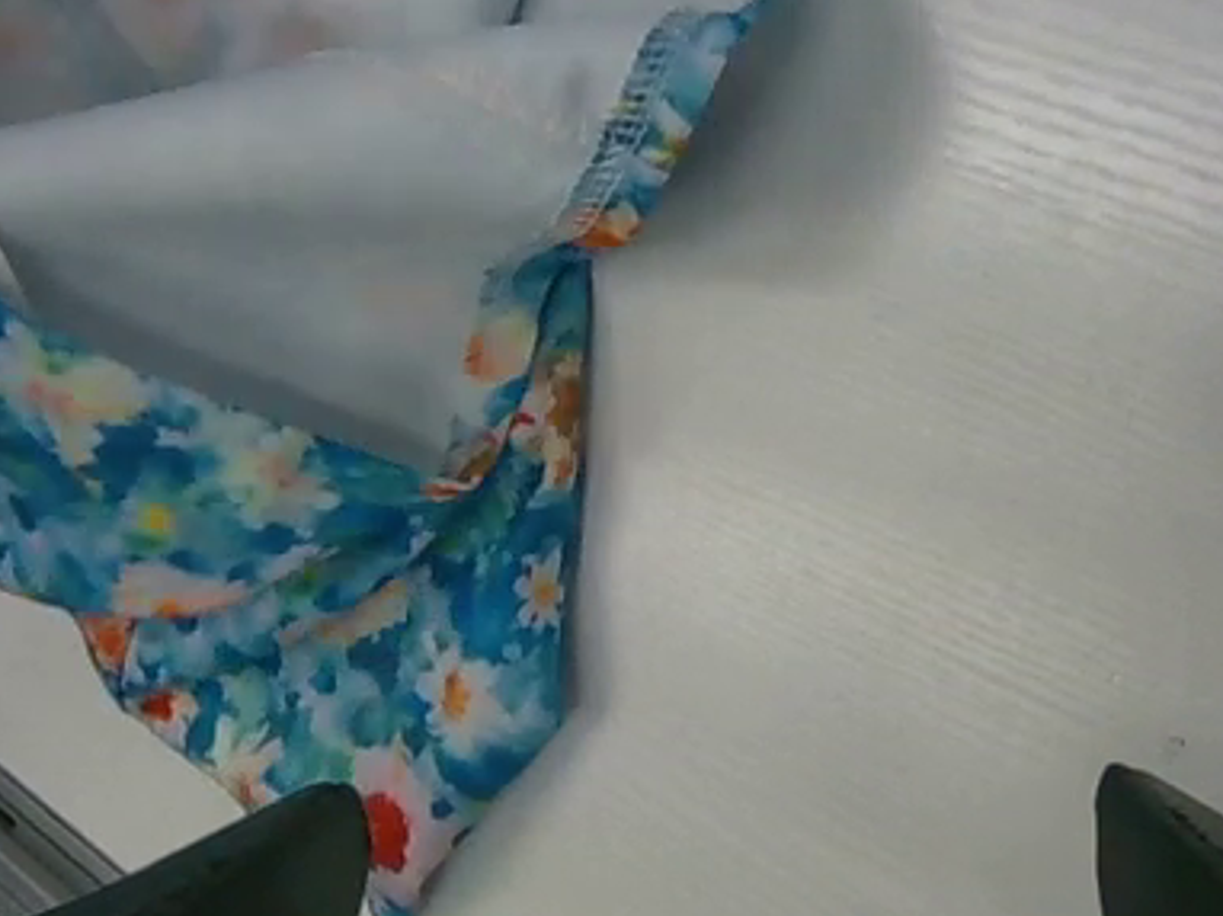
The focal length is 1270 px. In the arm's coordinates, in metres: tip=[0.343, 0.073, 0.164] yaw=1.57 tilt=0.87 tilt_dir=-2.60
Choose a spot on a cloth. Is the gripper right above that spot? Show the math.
Cloth: at (241, 164)
Going straight down, the gripper lands at: (1093, 641)
Offset right in the image ≈ -0.148 m
Offset up in the image ≈ 0.098 m
Image right, in the arm's axes = (cos(yaw), sin(yaw)) = (cos(1.57), sin(1.57)) = (0.001, 1.000)
Image up, in the arm's axes = (-sin(yaw), cos(yaw)) = (-1.000, 0.001)
Move = offset right * image right + offset up * image up = -0.148 * (0.001, 1.000) + 0.098 * (-1.000, 0.001) = (-0.098, -0.148) m
New position = tip + move = (0.343, 0.073) + (-0.098, -0.148) = (0.245, -0.075) m
Length of the move = sqrt((-0.098)^2 + (-0.148)^2) = 0.178 m
Lined up (within 0.02 m)? 0.178 >= 0.02, so no
